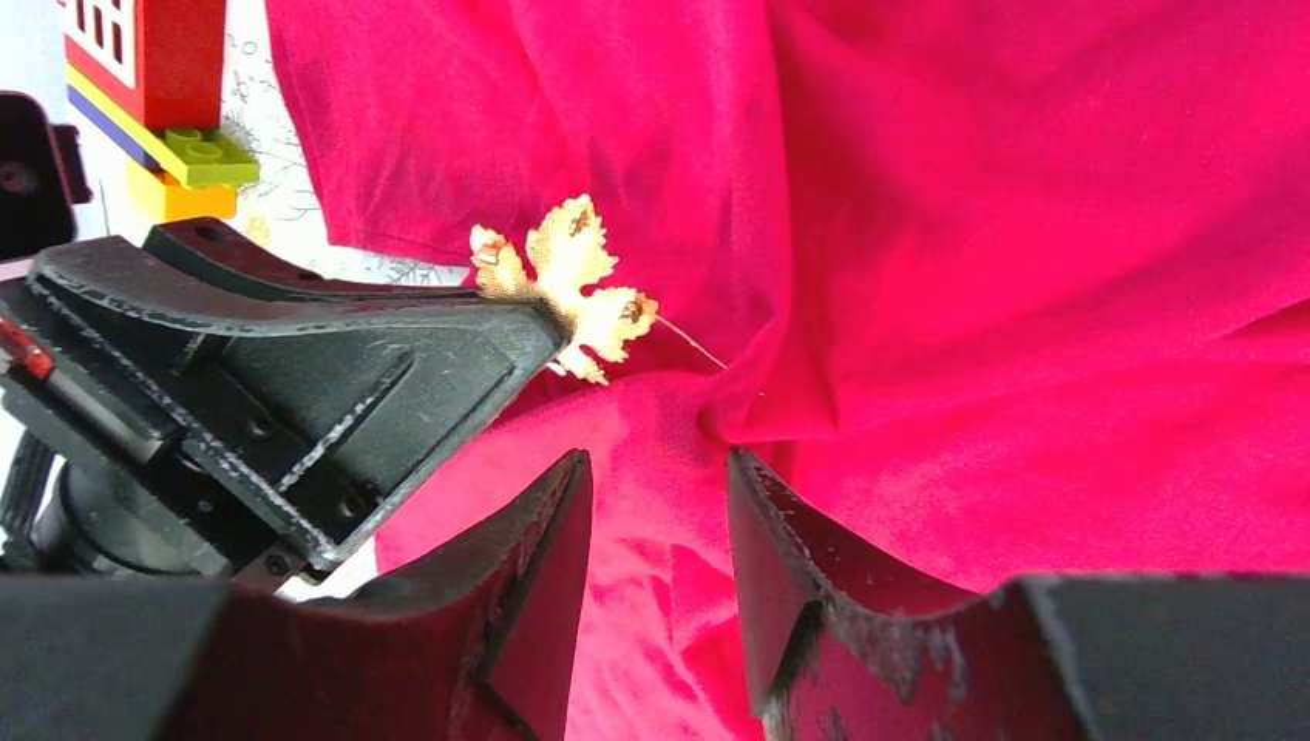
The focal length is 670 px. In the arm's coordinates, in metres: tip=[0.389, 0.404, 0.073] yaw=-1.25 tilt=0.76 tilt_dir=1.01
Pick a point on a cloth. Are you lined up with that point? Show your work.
Cloth: pixel (952, 201)
Where the gripper would land if lowered straight down: (729, 409)
Offset right in the picture ≈ 0.045 m
Offset up in the picture ≈ 0.054 m
Picture right, in the arm's axes = (cos(yaw), sin(yaw)) = (cos(-1.25), sin(-1.25)) = (0.315, -0.949)
Picture up, in the arm's axes = (-sin(yaw), cos(yaw)) = (0.949, 0.315)
Move = offset right × picture right + offset up × picture up = 0.045 × (0.315, -0.949) + 0.054 × (0.949, 0.315) = (0.065, -0.026) m
New position = tip + move = (0.389, 0.404) + (0.065, -0.026) = (0.454, 0.378) m
Distance to move = √(0.065² + (-0.026)²) = 0.070 m
Lined up (within 0.02 m)? 0.070 ≥ 0.02, so no
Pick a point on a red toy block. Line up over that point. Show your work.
Red toy block: pixel (142, 45)
Where the gripper would land if lowered straight down: (729, 409)
Offset right in the picture ≈ -0.261 m
Offset up in the picture ≈ 0.109 m
Picture right, in the arm's axes = (cos(yaw), sin(yaw)) = (cos(-1.25), sin(-1.25)) = (0.315, -0.949)
Picture up, in the arm's axes = (-sin(yaw), cos(yaw)) = (0.949, 0.315)
Move = offset right × picture right + offset up × picture up = -0.261 × (0.315, -0.949) + 0.109 × (0.949, 0.315) = (0.021, 0.282) m
New position = tip + move = (0.389, 0.404) + (0.021, 0.282) = (0.410, 0.686) m
Distance to move = √(0.021² + 0.282²) = 0.283 m
Lined up to begin with (within 0.02 m)? 0.283 ≥ 0.02, so no
